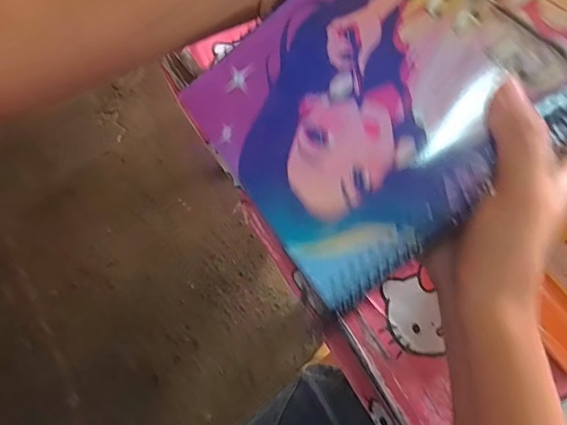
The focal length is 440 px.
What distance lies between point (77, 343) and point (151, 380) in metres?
0.23

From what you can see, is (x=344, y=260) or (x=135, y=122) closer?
(x=344, y=260)

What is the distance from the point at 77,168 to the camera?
4.797 feet

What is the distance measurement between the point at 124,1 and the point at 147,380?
1143 millimetres

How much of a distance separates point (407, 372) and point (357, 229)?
0.588 feet

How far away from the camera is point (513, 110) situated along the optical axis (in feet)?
0.60

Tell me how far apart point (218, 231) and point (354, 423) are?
0.94m

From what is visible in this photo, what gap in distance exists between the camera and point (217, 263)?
1316 mm

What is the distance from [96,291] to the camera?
1.32 meters

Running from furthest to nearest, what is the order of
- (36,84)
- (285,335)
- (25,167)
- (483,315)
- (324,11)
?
(25,167)
(285,335)
(36,84)
(324,11)
(483,315)

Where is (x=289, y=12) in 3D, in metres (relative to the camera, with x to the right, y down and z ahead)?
(0.004, -0.114, 0.242)

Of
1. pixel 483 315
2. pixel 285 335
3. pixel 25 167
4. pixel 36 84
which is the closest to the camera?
pixel 483 315

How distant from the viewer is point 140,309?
1.30 meters

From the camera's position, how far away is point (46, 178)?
1.45 m

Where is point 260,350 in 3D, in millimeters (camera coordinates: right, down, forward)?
(-52, 351, 1197)

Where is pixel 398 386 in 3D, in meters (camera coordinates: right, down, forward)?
(0.089, 0.132, 0.347)

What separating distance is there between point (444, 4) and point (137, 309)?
4.064 ft

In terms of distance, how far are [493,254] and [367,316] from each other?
0.591 feet

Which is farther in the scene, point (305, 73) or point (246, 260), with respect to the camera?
point (246, 260)

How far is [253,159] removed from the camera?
247mm

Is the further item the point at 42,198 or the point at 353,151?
the point at 42,198

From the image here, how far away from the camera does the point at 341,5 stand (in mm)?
232

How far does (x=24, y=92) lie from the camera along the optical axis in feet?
0.91
